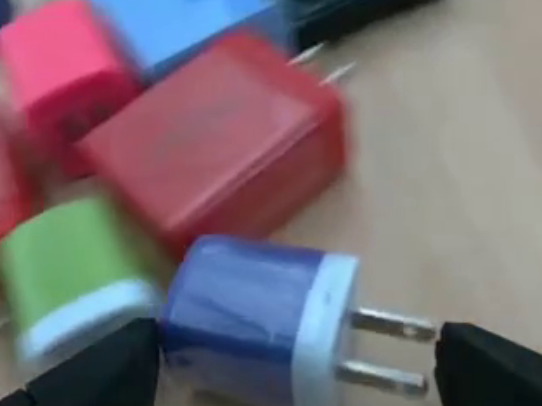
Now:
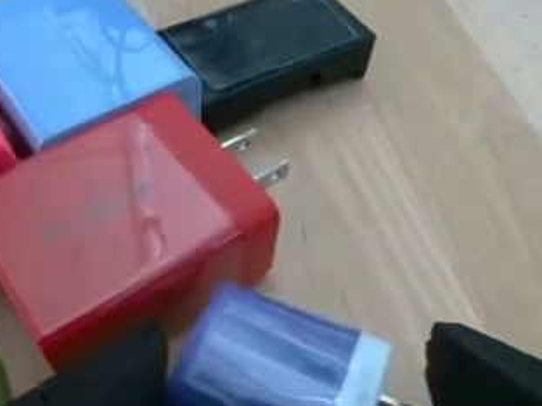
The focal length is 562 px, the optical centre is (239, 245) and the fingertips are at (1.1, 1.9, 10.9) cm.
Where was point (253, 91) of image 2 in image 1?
[341, 12]
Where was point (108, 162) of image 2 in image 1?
[204, 80]
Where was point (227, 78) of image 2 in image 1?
[313, 4]
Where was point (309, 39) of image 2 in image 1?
out of view
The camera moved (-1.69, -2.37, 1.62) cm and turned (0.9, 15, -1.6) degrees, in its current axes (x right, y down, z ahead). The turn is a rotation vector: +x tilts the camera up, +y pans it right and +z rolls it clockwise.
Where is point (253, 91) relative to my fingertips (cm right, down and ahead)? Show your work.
Match in image 1: (341, 12)
Lens distortion: small
With the camera's turn undone = (341, 12) rotated by (-0.9, -15, 1.6) degrees = (199, 26)
Parallax in y = 26 - 91 = -65 px
Pixels from centre = 26 - 245 = -219 px
Depth = (focal length × move down - pixels from centre × move ahead) / parallax = (562 × (-2.37) - (-219) × 1.62) / (-65) = (-1331.94 - (-354.78)) / (-65) = -977.16 / (-65) = 15.0 cm
Right of the camera = (x - centre x) × depth / focal length = (253 - 239) × 15.0 / 562 = 0.4 cm
Down from the camera = (y - centre y) × depth / focal length = (91 - 245) × 15.0 / 562 = -4.1 cm
Offset = (right, down, depth) - fingertips = (0.4, -4.1, 15.0) - (1.1, 1.9, 10.9) = (-0.7, -6.0, 4.1) cm
If I closed now, would that point be between the fingertips? no
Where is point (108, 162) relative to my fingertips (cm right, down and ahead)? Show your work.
Match in image 1: (204, 80)
Lens distortion: small
With the camera's turn undone = (204, 80) rotated by (-0.9, -15, 1.6) degrees = (56, 78)
Parallax in y = 78 - 162 = -84 px
Pixels from centre = 78 - 245 = -167 px
Depth = (focal length × move down - pixels from centre × move ahead) / parallax = (562 × (-2.37) - (-167) × 1.62) / (-84) = (-1331.94 - (-270.54)) / (-84) = -1061.4 / (-84) = 12.6 cm
Right of the camera = (x - centre x) × depth / focal length = (108 - 239) × 12.6 / 562 = -2.9 cm
Down from the camera = (y - centre y) × depth / focal length = (162 - 245) × 12.6 / 562 = -1.9 cm
Offset = (right, down, depth) - fingertips = (-2.9, -1.9, 12.6) - (1.1, 1.9, 10.9) = (-4.0, -3.8, 1.7) cm
If I closed now, would that point be between the fingertips? no
